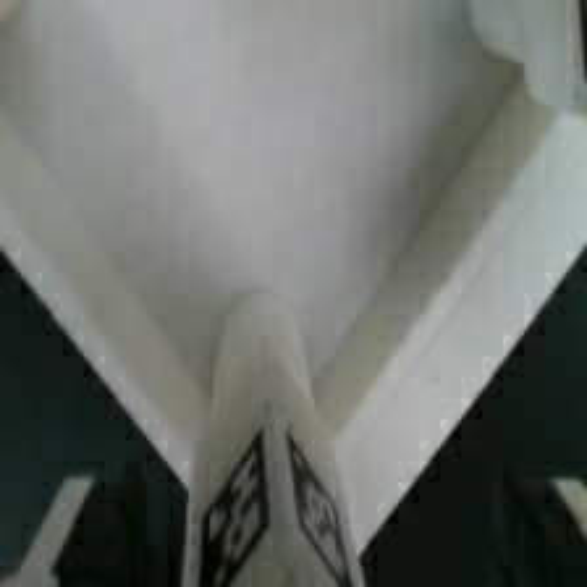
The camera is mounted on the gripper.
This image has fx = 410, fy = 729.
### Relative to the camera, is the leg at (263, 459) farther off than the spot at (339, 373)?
no

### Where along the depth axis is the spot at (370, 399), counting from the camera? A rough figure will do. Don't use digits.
one hundred thirty-six millimetres

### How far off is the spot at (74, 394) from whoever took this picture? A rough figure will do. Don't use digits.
one hundred fifty-four millimetres

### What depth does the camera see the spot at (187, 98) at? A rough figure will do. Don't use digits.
one hundred thirty-four millimetres

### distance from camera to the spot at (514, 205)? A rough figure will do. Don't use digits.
one hundred twenty-seven millimetres

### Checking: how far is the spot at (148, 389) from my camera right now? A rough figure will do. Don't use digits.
one hundred twenty-eight millimetres

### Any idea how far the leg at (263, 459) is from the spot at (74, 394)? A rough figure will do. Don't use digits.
ninety-four millimetres

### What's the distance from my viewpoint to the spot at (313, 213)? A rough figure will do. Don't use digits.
one hundred forty-eight millimetres

